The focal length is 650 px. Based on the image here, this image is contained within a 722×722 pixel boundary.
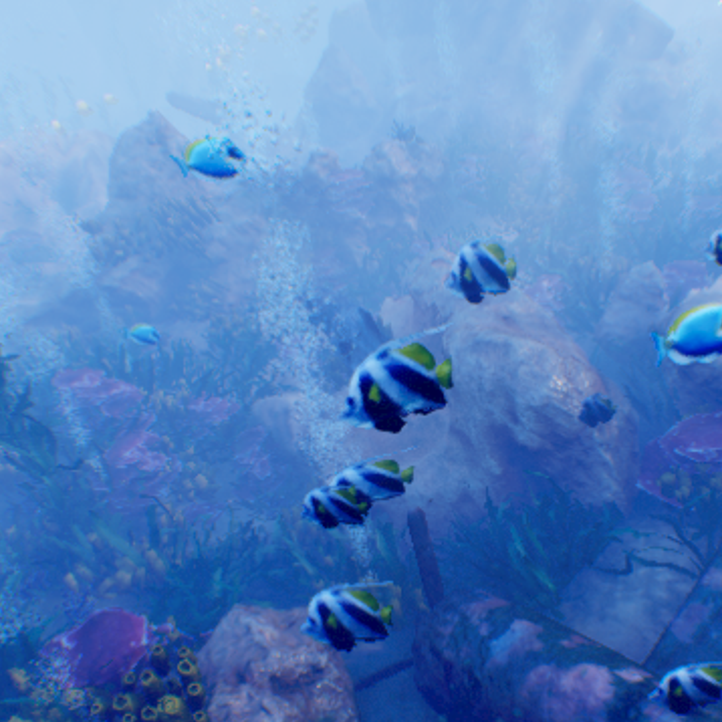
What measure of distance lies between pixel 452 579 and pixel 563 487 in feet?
6.68

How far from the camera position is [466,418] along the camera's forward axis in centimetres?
931

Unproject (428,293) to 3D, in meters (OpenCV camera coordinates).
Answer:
(1.27, -1.13, 11.81)

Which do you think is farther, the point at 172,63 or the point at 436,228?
the point at 172,63

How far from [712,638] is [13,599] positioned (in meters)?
8.27

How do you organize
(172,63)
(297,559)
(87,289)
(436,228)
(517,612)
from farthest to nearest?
1. (172,63)
2. (436,228)
3. (87,289)
4. (297,559)
5. (517,612)

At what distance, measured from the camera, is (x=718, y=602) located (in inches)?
231

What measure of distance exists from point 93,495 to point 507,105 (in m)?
21.9

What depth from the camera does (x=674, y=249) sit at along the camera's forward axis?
15.3m

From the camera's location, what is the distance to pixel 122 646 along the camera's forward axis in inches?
250

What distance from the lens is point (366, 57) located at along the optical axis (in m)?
36.3

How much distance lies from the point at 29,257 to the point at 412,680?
17.4 m

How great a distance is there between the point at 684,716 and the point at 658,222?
15146 millimetres

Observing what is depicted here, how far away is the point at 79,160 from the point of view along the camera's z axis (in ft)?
78.5

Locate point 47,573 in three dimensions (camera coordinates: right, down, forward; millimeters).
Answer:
(-4413, 3105, 9466)

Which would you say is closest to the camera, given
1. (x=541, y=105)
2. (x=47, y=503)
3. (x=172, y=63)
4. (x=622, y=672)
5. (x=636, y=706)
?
(x=636, y=706)

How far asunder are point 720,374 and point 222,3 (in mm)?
59601

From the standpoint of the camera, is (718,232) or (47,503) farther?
(47,503)

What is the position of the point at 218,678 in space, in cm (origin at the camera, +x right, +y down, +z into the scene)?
(-133, 303, 593)

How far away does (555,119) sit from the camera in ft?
85.9

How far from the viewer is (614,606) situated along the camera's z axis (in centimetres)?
689

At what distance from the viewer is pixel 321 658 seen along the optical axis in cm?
629
